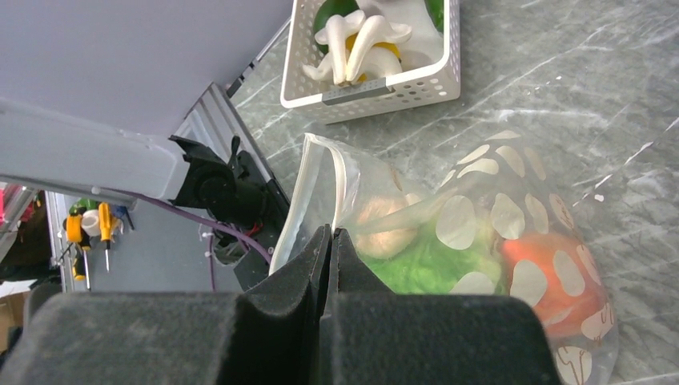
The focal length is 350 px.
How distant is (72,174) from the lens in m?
0.312

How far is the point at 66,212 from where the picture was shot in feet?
2.846

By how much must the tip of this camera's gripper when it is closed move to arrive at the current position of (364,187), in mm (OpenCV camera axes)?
(15, -20, 15)

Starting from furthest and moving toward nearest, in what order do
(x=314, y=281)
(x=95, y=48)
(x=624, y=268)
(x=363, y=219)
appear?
(x=95, y=48) → (x=624, y=268) → (x=363, y=219) → (x=314, y=281)

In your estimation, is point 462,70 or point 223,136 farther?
point 223,136

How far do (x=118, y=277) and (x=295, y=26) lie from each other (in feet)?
1.895

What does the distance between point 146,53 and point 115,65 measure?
0.051 meters

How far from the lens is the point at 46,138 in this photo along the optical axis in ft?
0.946

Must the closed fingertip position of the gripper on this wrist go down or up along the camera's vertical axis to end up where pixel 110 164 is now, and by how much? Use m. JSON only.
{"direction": "up", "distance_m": 0.044}

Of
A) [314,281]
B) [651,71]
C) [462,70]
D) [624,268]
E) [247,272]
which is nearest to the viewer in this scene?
[314,281]

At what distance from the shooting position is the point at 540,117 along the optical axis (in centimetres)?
34.7

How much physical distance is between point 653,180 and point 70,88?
76.6 cm

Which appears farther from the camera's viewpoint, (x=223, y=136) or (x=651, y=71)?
(x=223, y=136)

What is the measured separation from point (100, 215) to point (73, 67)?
0.314 meters

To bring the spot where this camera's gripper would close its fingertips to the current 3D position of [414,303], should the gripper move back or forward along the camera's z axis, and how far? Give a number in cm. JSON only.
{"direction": "back", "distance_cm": 11.6}

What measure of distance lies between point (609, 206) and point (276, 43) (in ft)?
1.765

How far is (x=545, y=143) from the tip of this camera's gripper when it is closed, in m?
0.284

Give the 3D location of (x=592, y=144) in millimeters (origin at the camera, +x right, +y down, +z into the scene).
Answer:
(228, -43, 318)

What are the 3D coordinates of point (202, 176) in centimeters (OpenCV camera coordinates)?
(-16.4, -1.6, 39.5)

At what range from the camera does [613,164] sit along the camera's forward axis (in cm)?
30.6

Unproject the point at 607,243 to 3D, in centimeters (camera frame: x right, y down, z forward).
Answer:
(22.4, 4.5, 29.4)

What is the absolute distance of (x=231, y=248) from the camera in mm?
512

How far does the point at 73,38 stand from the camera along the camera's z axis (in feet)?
1.670

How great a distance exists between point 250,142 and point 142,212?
29.8cm

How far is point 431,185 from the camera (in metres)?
0.390

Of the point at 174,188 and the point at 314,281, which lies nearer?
the point at 314,281

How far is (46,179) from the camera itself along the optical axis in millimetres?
302
